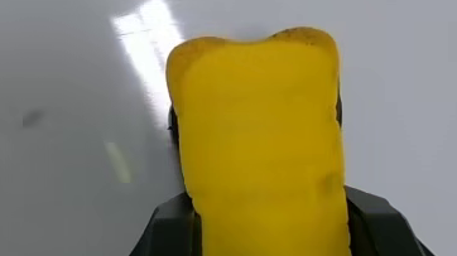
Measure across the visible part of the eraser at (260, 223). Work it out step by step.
Actual span ≈ 2.4 cm
Endpoints: (202, 229), (348, 215)
Apparent span = √((348 − 202)² + (229 − 215)²) = 147 px
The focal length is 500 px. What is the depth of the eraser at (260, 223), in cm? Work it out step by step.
Depth = focal length × actual span / apparent span = 500 × 2.4 / 147 = 8.2 cm
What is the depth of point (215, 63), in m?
0.093
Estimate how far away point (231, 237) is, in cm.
8.0
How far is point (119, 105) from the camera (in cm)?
11.6
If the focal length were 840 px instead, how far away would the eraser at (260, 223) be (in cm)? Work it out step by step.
Depth = focal length × actual span / apparent span = 840 × 2.4 / 147 = 13.7 cm
